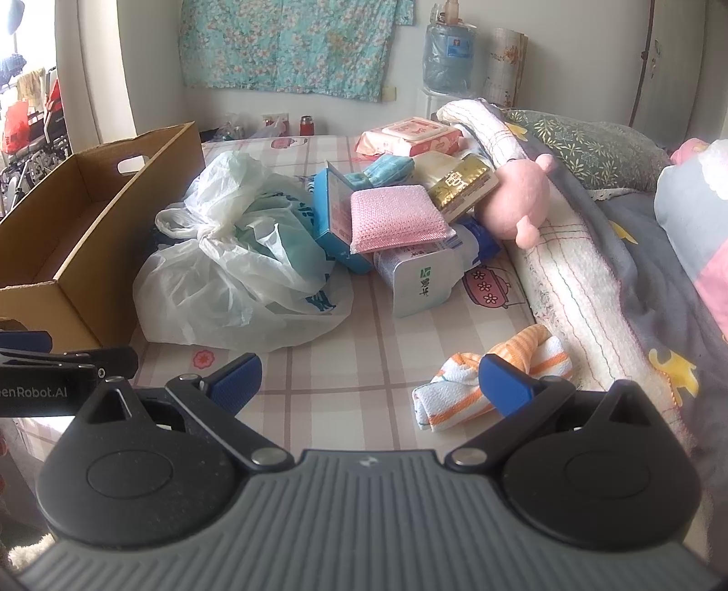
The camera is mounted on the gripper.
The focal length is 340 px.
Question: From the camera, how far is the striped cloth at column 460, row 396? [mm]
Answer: Depth: 205mm.

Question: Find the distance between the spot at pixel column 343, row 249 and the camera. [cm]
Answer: 31.3cm, roughly.

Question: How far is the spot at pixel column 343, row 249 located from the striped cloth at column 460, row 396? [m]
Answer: About 0.170m.

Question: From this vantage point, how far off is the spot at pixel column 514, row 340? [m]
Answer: I'd estimate 0.221m.

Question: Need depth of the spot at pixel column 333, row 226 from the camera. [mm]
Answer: 309mm or so.

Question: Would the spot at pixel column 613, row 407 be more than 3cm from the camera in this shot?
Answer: yes

